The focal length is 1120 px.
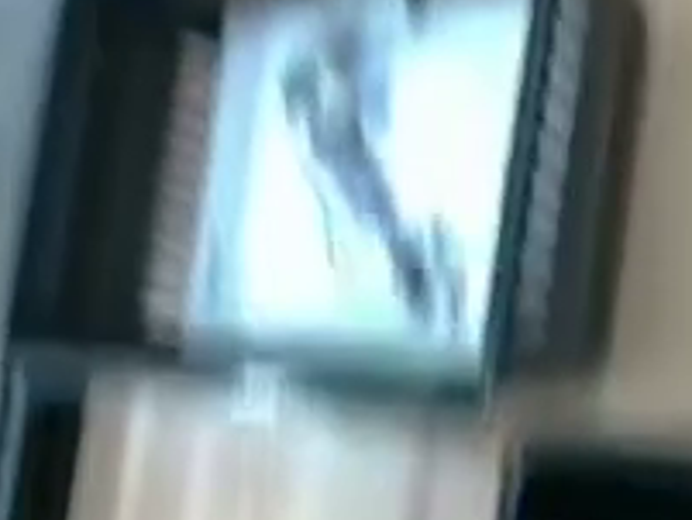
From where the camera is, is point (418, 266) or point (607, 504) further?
point (418, 266)

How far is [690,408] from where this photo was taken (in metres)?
0.21

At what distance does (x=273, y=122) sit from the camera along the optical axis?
0.951ft

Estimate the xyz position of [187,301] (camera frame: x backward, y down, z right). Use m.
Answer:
(-0.299, 0.011, -0.038)

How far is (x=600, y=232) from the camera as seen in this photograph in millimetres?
224

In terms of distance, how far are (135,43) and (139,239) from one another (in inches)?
1.93

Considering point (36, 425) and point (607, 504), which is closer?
point (607, 504)

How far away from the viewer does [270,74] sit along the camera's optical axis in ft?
0.97

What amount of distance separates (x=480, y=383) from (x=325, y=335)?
0.255 feet

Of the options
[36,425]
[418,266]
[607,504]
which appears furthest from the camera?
[36,425]

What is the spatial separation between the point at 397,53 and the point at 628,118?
0.194 ft

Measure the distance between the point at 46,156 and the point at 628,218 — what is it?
0.487 feet

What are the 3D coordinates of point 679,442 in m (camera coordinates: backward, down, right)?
(-0.213, 0.036, 0.066)

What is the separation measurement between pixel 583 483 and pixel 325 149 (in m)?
0.12

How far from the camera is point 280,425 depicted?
0.975 ft

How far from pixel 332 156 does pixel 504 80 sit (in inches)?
1.93

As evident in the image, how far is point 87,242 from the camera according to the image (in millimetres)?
305

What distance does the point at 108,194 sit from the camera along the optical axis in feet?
1.01

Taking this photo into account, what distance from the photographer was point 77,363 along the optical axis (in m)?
0.27

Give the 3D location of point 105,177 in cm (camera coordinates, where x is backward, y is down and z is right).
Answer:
(-30.9, -2.0, -5.8)

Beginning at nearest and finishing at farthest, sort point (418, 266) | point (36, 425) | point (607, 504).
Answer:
point (607, 504)
point (418, 266)
point (36, 425)

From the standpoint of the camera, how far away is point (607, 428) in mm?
226

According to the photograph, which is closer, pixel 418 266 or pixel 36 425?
pixel 418 266
